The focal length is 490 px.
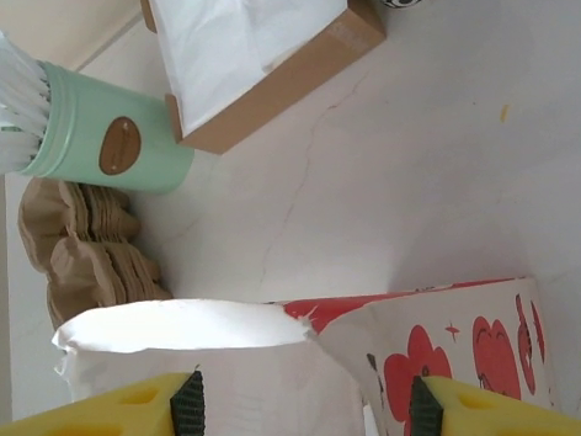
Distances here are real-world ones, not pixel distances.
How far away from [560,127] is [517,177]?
1.60 inches

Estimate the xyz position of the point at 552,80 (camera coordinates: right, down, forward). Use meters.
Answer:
(0.172, -0.090, 0.312)

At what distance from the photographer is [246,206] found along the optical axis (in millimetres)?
474

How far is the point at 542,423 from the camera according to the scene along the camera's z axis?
7.0 cm

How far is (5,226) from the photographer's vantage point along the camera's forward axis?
0.90 m

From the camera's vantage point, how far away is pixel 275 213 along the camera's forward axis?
45.1 cm

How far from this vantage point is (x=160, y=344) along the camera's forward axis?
0.15m

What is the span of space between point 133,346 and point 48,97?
32.6 centimetres

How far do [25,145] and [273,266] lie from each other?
0.770 ft

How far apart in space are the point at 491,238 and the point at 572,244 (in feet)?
0.16

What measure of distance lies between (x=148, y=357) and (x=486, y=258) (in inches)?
9.43

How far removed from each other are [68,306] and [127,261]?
89 millimetres

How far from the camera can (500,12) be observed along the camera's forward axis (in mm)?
337

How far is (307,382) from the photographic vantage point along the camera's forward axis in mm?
289

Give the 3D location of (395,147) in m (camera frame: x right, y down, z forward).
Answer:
(0.083, -0.056, 0.380)

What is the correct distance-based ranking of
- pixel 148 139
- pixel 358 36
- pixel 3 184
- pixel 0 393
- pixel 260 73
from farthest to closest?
1. pixel 3 184
2. pixel 0 393
3. pixel 148 139
4. pixel 260 73
5. pixel 358 36

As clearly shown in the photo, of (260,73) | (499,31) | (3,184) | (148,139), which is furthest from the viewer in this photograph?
(3,184)

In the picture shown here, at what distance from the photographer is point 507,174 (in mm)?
325

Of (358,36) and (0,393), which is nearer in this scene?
(358,36)

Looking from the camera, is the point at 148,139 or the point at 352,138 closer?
the point at 352,138

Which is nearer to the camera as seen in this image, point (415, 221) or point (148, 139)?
point (415, 221)

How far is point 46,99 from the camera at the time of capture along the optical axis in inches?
16.08

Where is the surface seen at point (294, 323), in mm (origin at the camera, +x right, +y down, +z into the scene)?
(1, 24, 108)
